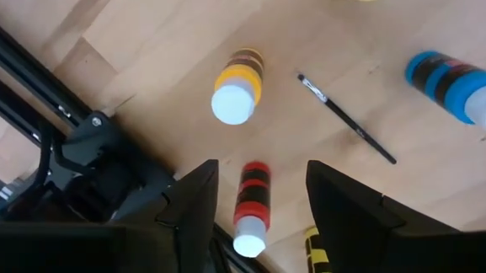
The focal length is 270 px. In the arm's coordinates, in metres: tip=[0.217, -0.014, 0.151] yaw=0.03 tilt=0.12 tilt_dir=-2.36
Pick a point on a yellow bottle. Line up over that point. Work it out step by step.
Yellow bottle: at (236, 95)
Going straight down, the gripper lands at: (263, 98)
Gap right in the picture ≈ -0.016 m
Gap up in the picture ≈ 0.008 m
Picture right, in the arm's axes = (cos(yaw), sin(yaw)) = (cos(0.03), sin(0.03)) = (1.000, 0.030)
Picture up, in the arm's axes = (-sin(yaw), cos(yaw)) = (-0.030, 1.000)
Move = gap right · picture right + gap up · picture up = -0.016 · (1.000, 0.030) + 0.008 · (-0.030, 1.000) = (-0.016, 0.008) m
Goal = tip + move = (0.217, -0.014) + (-0.016, 0.008) = (0.201, -0.006) m
Length of the move = √((-0.016)² + 0.008²) = 0.018 m
Lined up already (within 0.02 m)? 0.018 < 0.02, so yes
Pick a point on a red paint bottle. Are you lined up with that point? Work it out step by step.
Red paint bottle: at (252, 197)
Going straight down, the gripper lands at: (263, 98)
Gap right in the picture ≈ -0.006 m
Gap up in the picture ≈ -0.106 m
Picture right, in the arm's axes = (cos(yaw), sin(yaw)) = (cos(0.03), sin(0.03)) = (1.000, 0.030)
Picture up, in the arm's axes = (-sin(yaw), cos(yaw)) = (-0.030, 1.000)
Move = gap right · picture right + gap up · picture up = -0.006 · (1.000, 0.030) + (-0.106) · (-0.030, 1.000) = (-0.003, -0.106) m
Goal = tip + move = (0.217, -0.014) + (-0.003, -0.106) = (0.214, -0.120) m
Length of the move = √((-0.003)² + (-0.106)²) = 0.106 m
Lined up (within 0.02 m)? 0.106 ≥ 0.02, so no
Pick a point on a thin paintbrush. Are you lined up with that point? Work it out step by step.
Thin paintbrush: at (348, 121)
Going straight down, the gripper lands at: (263, 98)
Gap right in the picture ≈ 0.086 m
Gap up in the picture ≈ -0.048 m
Picture right, in the arm's axes = (cos(yaw), sin(yaw)) = (cos(0.03), sin(0.03)) = (1.000, 0.030)
Picture up, in the arm's axes = (-sin(yaw), cos(yaw)) = (-0.030, 1.000)
Move = gap right · picture right + gap up · picture up = 0.086 · (1.000, 0.030) + (-0.048) · (-0.030, 1.000) = (0.087, -0.045) m
Goal = tip + move = (0.217, -0.014) + (0.087, -0.045) = (0.304, -0.059) m
Length of the move = √(0.087² + (-0.045)²) = 0.098 m
Lined up (within 0.02 m)? 0.098 ≥ 0.02, so no
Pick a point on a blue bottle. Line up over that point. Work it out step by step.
Blue bottle: at (462, 87)
Going straight down, the gripper lands at: (263, 98)
Gap right in the picture ≈ 0.129 m
Gap up in the picture ≈ 0.010 m
Picture right, in the arm's axes = (cos(yaw), sin(yaw)) = (cos(0.03), sin(0.03)) = (1.000, 0.030)
Picture up, in the arm's axes = (-sin(yaw), cos(yaw)) = (-0.030, 1.000)
Move = gap right · picture right + gap up · picture up = 0.129 · (1.000, 0.030) + 0.010 · (-0.030, 1.000) = (0.129, 0.014) m
Goal = tip + move = (0.217, -0.014) + (0.129, 0.014) = (0.346, 0.000) m
Length of the move = √(0.129² + 0.014²) = 0.130 m
Lined up already (within 0.02 m)? 0.130 ≥ 0.02, so no
